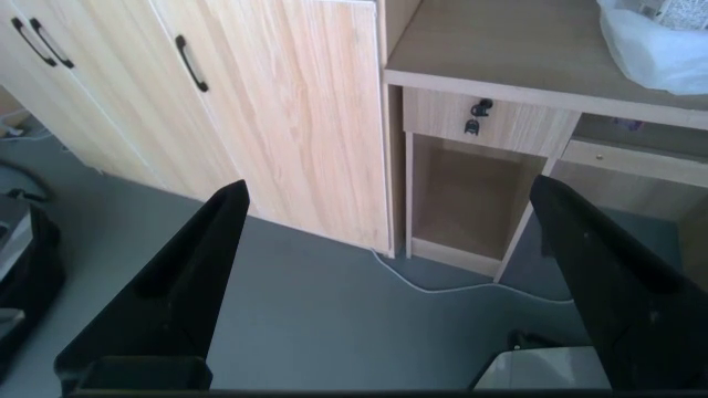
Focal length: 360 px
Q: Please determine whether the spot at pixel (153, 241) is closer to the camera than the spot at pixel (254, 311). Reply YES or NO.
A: NO
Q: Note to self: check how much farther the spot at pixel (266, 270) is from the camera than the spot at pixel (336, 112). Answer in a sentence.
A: Depth difference is 439 millimeters.
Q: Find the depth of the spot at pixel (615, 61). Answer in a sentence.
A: It's about 525 millimeters away.
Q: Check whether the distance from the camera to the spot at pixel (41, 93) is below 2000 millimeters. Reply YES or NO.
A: YES
